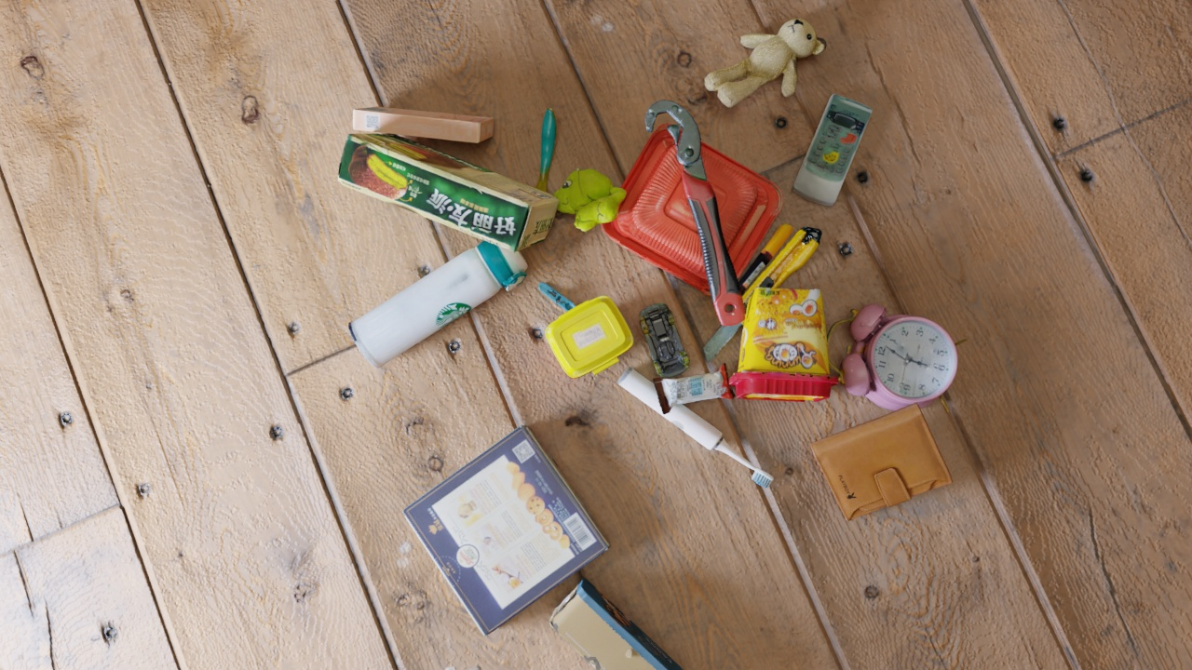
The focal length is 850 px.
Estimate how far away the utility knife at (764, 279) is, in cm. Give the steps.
Edges: (819, 229), (703, 350)
Physical size parallel to the image plane ≈ 20.7 cm
Apparent size = √((819 - 703)² + (350 - 229)²) = 168 px
Depth = focal length · physical size / apparent size = 850 · 20.7 / 168 = 104.7 cm
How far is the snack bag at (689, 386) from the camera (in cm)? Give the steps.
Edges: (657, 397), (728, 381)
Physical size parallel to the image plane ≈ 8.8 cm
Apparent size = √((728 - 657)² + (397 - 381)²) = 73 px
Depth = focal length · physical size / apparent size = 850 · 8.8 / 73 = 102.5 cm
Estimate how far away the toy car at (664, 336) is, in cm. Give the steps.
Edges: (650, 305), (677, 376)
Physical size parallel to the image plane ≈ 9.3 cm
Apparent size = √((677 - 650)² + (376 - 305)²) = 76 px
Depth = focal length · physical size / apparent size = 850 · 9.3 / 76 = 104.0 cm
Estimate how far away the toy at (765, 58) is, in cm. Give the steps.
Edges: (803, 19), (726, 107)
Physical size parallel to the image plane ≈ 14.4 cm
Apparent size = √((803 - 726)² + (107 - 19)²) = 117 px
Depth = focal length · physical size / apparent size = 850 · 14.4 / 117 = 104.6 cm
